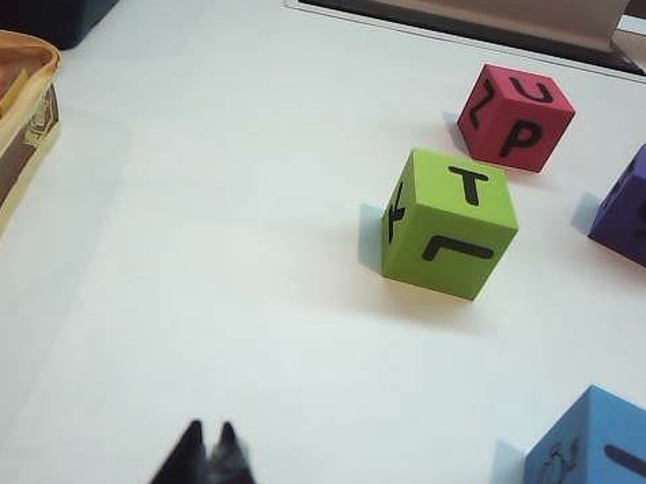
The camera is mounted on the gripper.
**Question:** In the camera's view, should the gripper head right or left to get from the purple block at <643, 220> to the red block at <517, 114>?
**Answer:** left

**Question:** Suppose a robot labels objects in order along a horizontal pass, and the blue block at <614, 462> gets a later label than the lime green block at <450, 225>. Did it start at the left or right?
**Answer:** left

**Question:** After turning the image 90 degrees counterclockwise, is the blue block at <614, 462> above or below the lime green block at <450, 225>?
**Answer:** above

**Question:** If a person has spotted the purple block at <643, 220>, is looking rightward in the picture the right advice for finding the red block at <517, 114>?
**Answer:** no

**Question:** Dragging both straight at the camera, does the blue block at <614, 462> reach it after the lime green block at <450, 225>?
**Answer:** no

